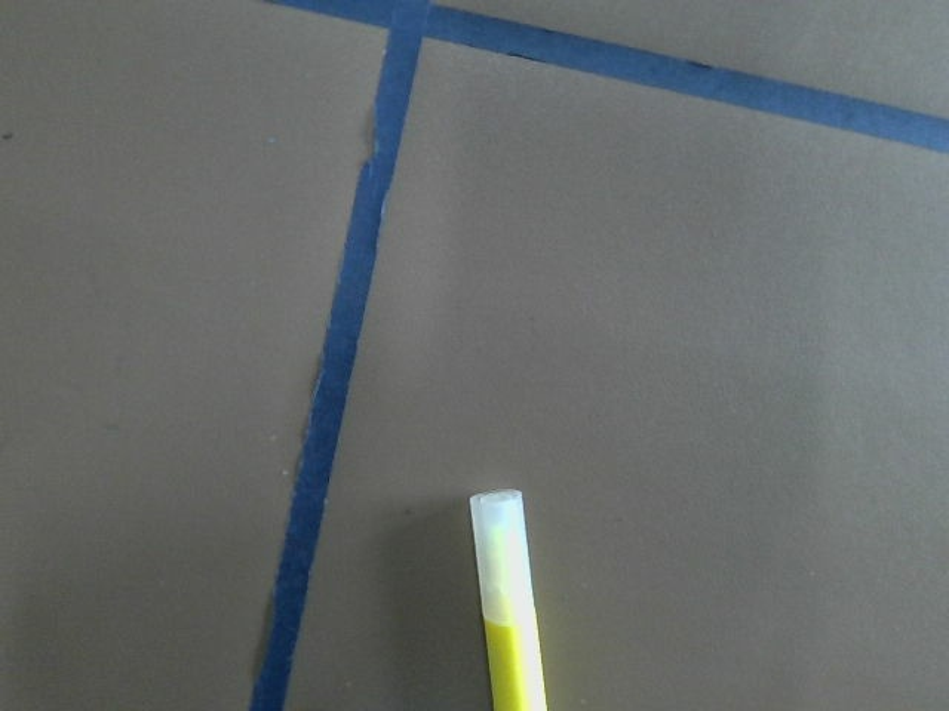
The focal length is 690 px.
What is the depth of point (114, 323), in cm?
20.6
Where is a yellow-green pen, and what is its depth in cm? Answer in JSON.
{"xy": [498, 526], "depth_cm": 20.5}
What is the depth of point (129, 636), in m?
0.208
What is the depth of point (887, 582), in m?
0.215
